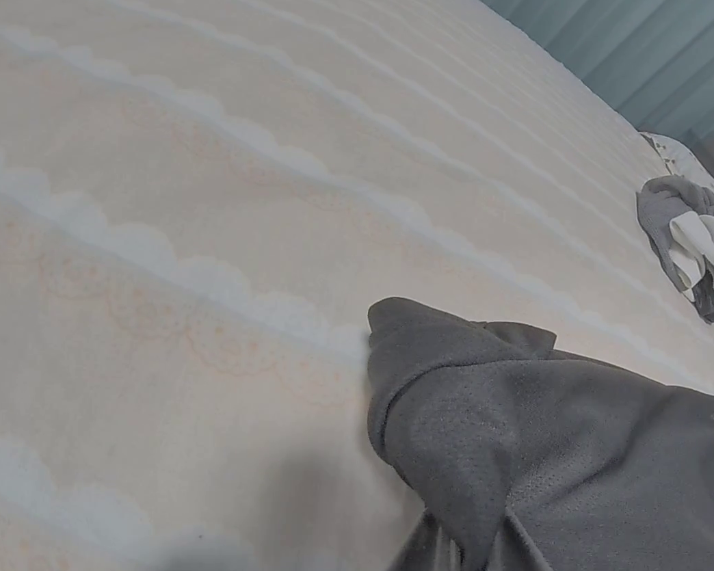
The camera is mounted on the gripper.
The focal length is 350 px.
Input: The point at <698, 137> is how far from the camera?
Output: The distance between the camera and the point at <698, 137> comes out to 107 cm.
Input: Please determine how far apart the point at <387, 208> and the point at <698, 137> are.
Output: In the real scene, the point at <387, 208> and the point at <698, 137> are separated by 186 cm, point to point.
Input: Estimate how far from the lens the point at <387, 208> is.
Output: The distance between the lens and the point at <387, 208> is 17 cm.
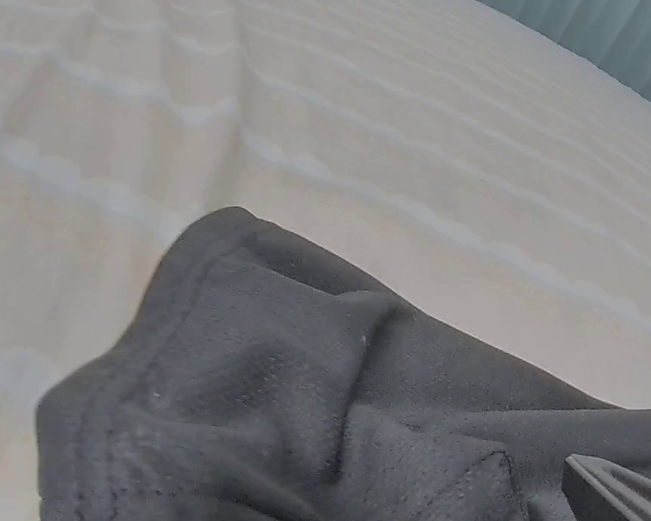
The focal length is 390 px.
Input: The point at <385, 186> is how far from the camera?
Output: The distance between the camera and the point at <385, 186> comes out to 21 cm.
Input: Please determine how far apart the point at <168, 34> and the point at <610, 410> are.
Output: In the real scene, the point at <168, 34> and the point at <610, 410> are separated by 35 cm, point to point.
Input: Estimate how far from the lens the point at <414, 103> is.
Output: The distance between the lens and the point at <414, 103> is 30 cm.
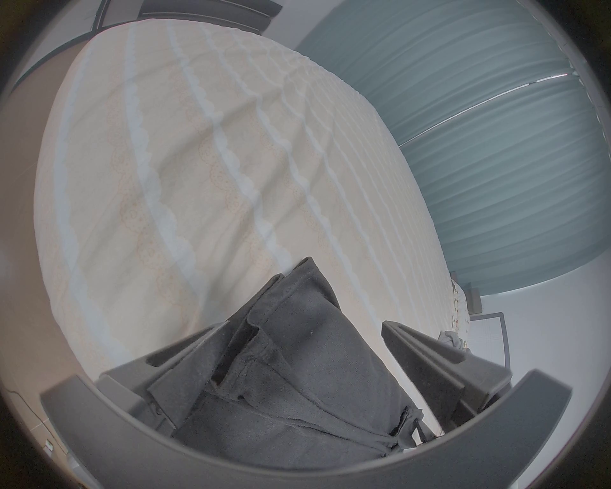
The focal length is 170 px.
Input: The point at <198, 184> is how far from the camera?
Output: The distance between the camera and the point at <198, 184> comes out to 11 cm.
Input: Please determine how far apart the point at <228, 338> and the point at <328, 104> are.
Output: In the real scene, the point at <228, 338> and the point at <328, 104> are separated by 49 cm, point to point.
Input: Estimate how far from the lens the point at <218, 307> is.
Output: The distance between the lens and the point at <218, 307> is 11 cm.
